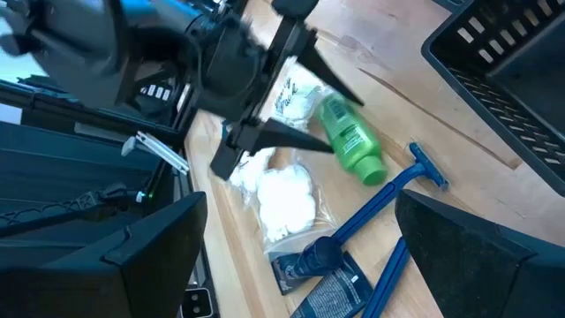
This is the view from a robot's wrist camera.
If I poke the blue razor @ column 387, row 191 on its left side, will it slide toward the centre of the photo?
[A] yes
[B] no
[B] no
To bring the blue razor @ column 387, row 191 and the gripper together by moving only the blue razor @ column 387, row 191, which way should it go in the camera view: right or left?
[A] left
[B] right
[A] left
